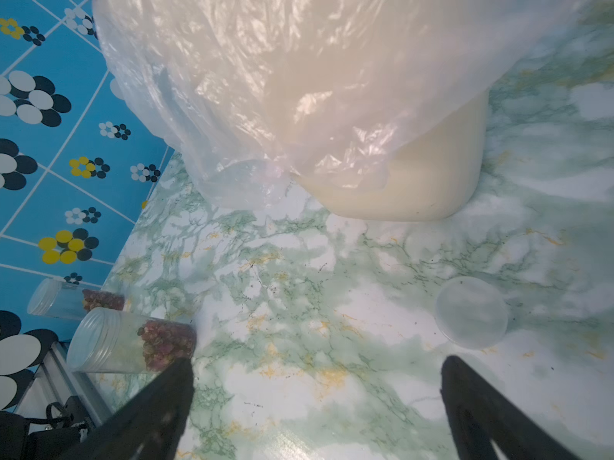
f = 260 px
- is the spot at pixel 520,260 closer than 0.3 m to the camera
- yes
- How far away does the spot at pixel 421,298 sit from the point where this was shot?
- about 0.248 m
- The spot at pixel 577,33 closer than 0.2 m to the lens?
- no
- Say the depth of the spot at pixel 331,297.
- about 0.294 m
